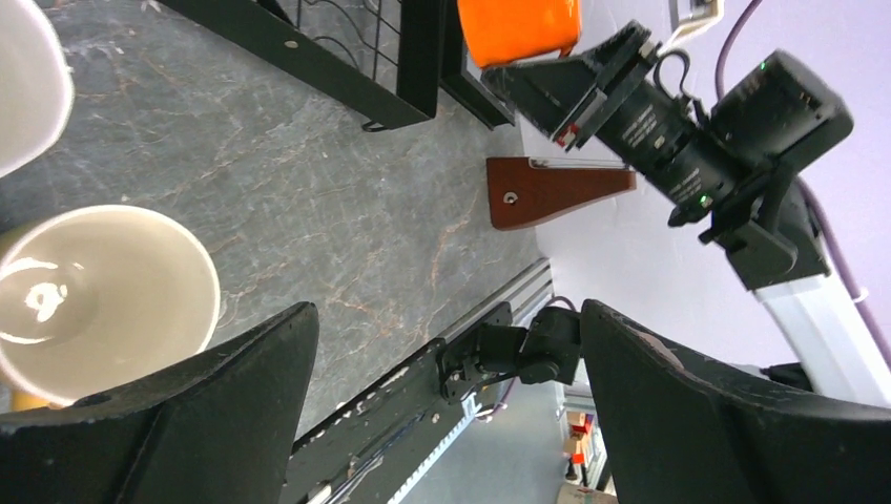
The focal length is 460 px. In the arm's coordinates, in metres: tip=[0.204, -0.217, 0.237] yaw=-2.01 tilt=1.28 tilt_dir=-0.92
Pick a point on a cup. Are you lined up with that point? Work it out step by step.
Cup: pixel (109, 282)
Where the gripper would land, going straight down: (133, 313)
Gap right in the picture: about -0.022 m
Gap up in the picture: about 0.016 m
Picture right, in the arm's axes = (cos(yaw), sin(yaw)) = (cos(-2.01), sin(-2.01)) = (-0.425, -0.905)
Picture up, in the arm's axes = (-sin(yaw), cos(yaw)) = (0.905, -0.425)
Move = gap right * picture right + gap up * picture up = -0.022 * (-0.425, -0.905) + 0.016 * (0.905, -0.425) = (0.024, 0.013) m
Target = tip + move = (0.204, -0.217) + (0.024, 0.013) = (0.228, -0.204) m
Distance to move = sqrt(0.024^2 + 0.013^2) = 0.027 m
Lined up (within 0.02 m)? 0.027 >= 0.02, so no
